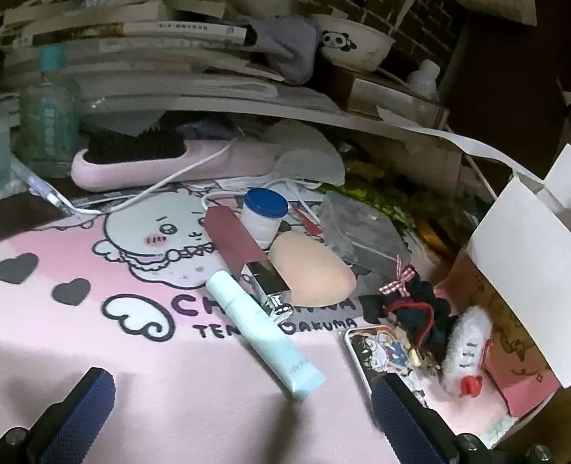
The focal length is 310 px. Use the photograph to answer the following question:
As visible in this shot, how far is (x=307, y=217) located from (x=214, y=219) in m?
0.105

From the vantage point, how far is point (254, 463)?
0.101 metres

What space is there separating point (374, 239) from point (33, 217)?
0.266m

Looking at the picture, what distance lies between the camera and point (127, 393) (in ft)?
0.342

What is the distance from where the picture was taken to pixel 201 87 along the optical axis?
9.72 inches

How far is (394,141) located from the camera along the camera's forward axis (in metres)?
0.428

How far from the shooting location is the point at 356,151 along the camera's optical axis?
43.9 centimetres

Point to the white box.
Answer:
[542, 274]

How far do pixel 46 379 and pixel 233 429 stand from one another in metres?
0.087

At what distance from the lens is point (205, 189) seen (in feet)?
0.865

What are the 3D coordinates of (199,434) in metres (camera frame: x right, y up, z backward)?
(-0.034, -0.082, -0.103)

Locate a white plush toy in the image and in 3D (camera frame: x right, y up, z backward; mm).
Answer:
[466,349], at (120, -68, -164)

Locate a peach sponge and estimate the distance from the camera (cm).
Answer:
[311, 274], 19.3 cm

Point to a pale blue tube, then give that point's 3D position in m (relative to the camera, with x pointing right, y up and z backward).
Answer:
(266, 339), at (-0.009, -0.053, -0.146)

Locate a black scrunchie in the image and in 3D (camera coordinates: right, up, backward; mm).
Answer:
(416, 314), at (88, -50, -186)

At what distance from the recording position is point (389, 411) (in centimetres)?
8.7

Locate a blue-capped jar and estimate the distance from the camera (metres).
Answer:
(264,214), 0.199 metres

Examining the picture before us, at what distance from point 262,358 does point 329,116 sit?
24.8cm

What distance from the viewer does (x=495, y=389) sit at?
0.196 m

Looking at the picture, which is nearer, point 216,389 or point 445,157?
point 216,389

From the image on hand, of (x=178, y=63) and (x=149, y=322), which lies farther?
(x=178, y=63)

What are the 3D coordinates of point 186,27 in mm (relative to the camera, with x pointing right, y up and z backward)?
(-87, 211, -250)

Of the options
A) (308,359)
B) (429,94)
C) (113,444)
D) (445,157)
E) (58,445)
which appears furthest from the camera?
(429,94)
